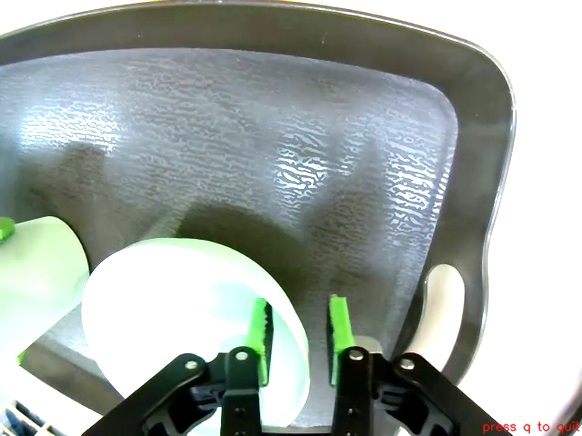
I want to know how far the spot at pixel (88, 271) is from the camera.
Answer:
7.7 in
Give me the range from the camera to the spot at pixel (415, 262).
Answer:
6.4 in
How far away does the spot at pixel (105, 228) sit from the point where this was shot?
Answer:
7.2 in
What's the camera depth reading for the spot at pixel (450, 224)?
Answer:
5.8 in
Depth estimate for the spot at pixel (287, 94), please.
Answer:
5.8 in
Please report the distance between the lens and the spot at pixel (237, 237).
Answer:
6.8 in
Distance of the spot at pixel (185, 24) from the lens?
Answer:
5.1 in
